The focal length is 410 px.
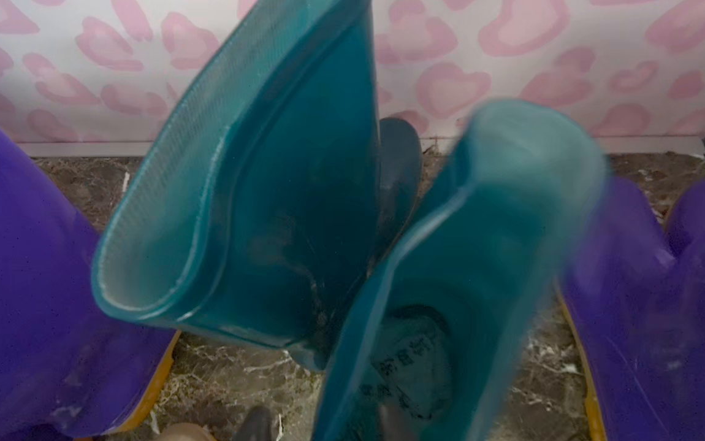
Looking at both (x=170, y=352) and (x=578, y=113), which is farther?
(x=578, y=113)

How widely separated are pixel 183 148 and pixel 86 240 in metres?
0.18

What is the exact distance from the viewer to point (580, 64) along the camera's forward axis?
402 mm

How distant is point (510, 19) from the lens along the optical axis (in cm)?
36.2

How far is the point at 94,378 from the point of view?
0.29 metres

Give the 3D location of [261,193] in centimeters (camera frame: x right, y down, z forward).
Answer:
(-3.7, -1.1, 16.3)

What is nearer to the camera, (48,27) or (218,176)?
(218,176)

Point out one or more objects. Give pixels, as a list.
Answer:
- glossy dark teal rubber boot (501,238)

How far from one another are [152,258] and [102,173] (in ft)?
1.42

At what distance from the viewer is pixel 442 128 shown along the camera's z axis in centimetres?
48.3

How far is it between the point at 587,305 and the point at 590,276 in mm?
22

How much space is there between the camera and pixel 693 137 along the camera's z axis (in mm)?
475

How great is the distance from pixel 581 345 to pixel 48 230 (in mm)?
395

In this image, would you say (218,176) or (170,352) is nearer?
(218,176)

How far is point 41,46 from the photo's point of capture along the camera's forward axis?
1.294 feet

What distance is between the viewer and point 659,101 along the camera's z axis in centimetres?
44.0

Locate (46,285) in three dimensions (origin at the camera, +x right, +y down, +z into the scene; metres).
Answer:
(-0.180, 0.035, 0.230)

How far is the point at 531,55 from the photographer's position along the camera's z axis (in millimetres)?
394
